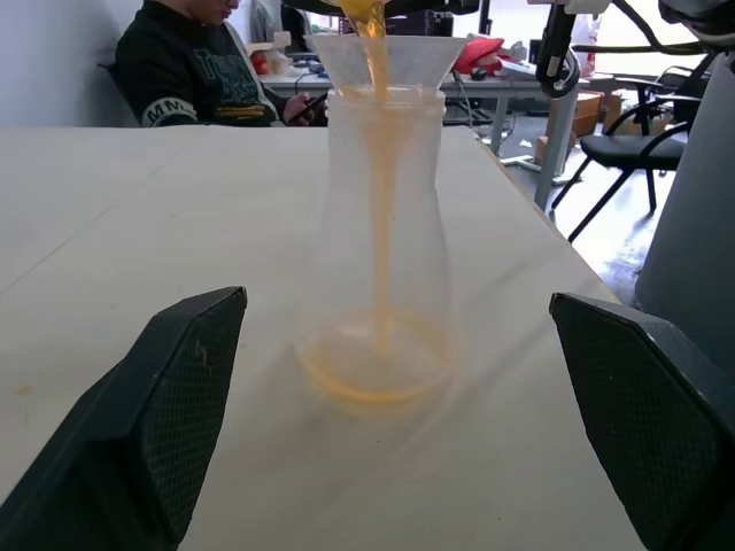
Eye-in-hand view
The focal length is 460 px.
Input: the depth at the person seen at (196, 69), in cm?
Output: roughly 100.7cm
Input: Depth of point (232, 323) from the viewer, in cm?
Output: roughly 9.3cm
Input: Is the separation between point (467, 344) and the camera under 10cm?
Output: nope
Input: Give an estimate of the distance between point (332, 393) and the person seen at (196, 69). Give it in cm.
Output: roughly 101.7cm
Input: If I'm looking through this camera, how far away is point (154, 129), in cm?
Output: roughly 71.8cm
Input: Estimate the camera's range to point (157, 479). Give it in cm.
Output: roughly 6.1cm
